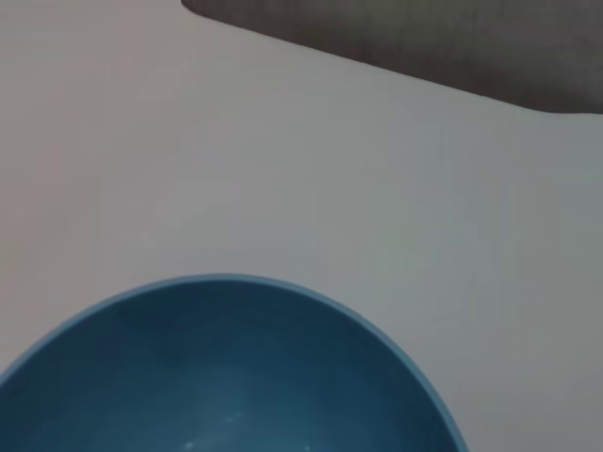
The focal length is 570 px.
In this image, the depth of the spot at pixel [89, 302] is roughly 29.0cm.
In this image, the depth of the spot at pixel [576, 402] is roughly 26.7cm.
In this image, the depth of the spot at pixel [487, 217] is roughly 35.9cm.
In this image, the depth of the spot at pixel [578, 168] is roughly 40.5cm.
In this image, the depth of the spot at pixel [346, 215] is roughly 35.2cm.
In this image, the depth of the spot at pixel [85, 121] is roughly 40.8cm.
